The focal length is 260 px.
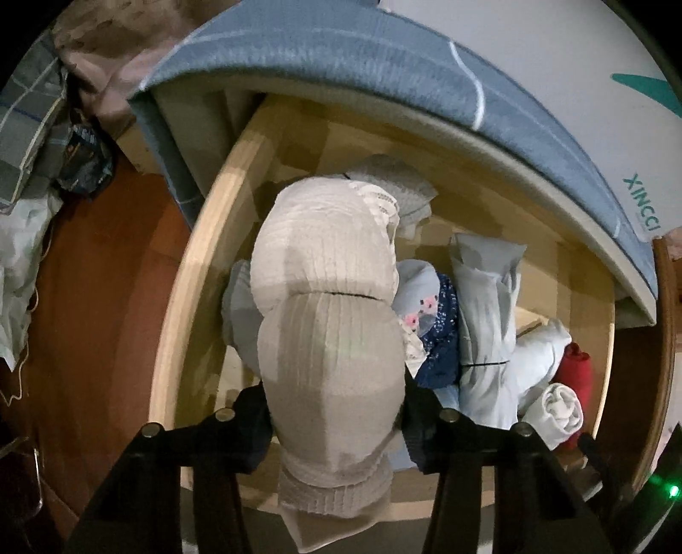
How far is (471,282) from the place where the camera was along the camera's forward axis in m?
0.170

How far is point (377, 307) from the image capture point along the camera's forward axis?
3.60 inches

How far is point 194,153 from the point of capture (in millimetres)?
118

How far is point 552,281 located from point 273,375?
0.327 m

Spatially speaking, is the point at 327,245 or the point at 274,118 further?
the point at 274,118

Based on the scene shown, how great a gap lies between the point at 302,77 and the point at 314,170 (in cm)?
14.6

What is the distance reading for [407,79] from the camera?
0.202 ft

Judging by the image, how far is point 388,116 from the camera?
0.072 meters

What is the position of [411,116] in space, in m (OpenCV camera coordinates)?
(0.025, -0.059, 0.069)

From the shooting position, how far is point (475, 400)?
0.157 metres

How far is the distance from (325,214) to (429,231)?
14.5cm

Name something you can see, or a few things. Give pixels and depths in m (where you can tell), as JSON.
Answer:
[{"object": "white roll", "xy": [559, 409]}, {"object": "red garment", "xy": [577, 370]}, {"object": "wooden drawer", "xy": [200, 238], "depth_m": 0.111}]

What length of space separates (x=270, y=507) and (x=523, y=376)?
216mm

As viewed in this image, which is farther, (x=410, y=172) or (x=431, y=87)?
(x=410, y=172)

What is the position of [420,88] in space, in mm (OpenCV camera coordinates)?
(27, -67, 62)

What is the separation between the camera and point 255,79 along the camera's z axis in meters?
0.061

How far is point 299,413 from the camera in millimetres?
80

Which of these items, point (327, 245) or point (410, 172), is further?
point (410, 172)
